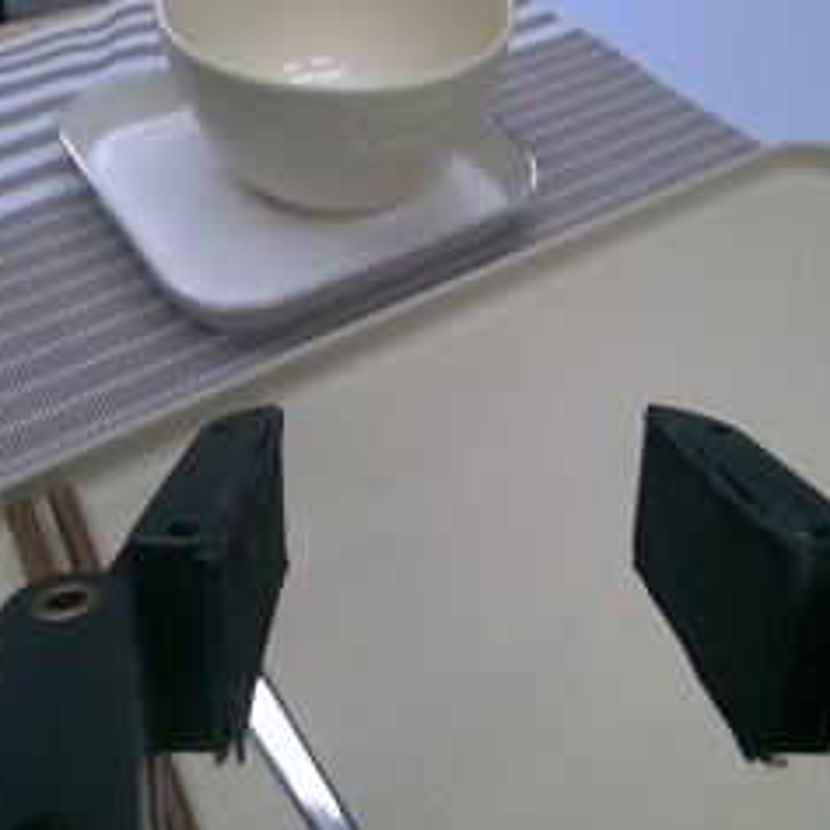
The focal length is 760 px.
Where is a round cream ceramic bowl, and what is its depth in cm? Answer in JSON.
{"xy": [369, 96], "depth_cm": 22.0}
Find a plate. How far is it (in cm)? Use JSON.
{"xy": [253, 260], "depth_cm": 26.8}
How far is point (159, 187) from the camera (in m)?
0.29
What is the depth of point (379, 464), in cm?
21.6
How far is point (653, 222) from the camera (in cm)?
28.5
